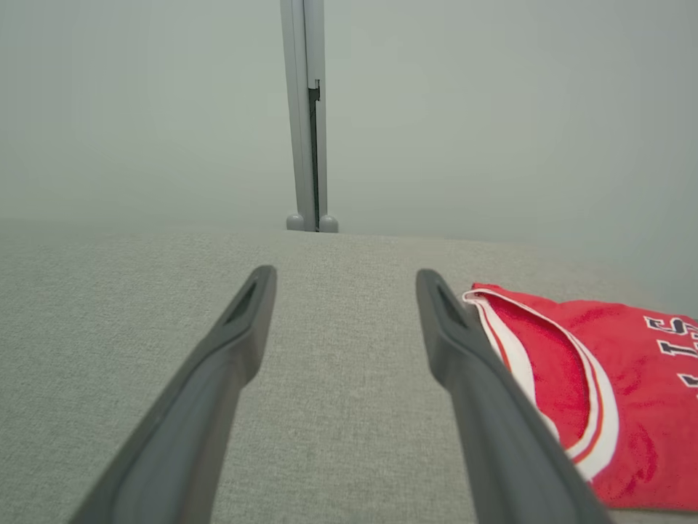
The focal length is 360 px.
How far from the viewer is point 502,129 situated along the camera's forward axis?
0.604m

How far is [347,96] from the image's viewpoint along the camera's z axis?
609 millimetres

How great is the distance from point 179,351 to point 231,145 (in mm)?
513

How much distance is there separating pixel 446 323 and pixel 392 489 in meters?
0.160

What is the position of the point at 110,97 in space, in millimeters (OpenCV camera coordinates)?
(-452, -312, 657)

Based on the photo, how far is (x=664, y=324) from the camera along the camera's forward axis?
0.293m

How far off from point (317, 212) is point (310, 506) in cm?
61.4

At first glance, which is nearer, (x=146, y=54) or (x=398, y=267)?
(x=398, y=267)

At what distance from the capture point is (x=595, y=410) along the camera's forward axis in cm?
21.6

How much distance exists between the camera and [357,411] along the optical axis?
235 millimetres

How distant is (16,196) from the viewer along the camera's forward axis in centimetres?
81.8

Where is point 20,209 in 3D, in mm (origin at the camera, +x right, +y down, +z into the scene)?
(-793, -126, 832)

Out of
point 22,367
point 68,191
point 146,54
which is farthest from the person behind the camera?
point 68,191

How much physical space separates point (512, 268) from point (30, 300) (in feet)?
1.575

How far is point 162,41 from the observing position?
0.592 metres

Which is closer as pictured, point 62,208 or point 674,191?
point 674,191

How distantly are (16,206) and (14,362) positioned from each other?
2.694 ft

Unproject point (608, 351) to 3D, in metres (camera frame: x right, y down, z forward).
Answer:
(0.192, 0.066, 0.258)

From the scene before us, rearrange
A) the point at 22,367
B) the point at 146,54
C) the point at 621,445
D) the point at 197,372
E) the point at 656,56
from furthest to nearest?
the point at 146,54
the point at 656,56
the point at 22,367
the point at 621,445
the point at 197,372

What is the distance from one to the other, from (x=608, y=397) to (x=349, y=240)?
0.291m

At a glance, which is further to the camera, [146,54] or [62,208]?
[62,208]

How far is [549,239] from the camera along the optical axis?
2.310ft

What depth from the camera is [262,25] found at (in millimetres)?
561
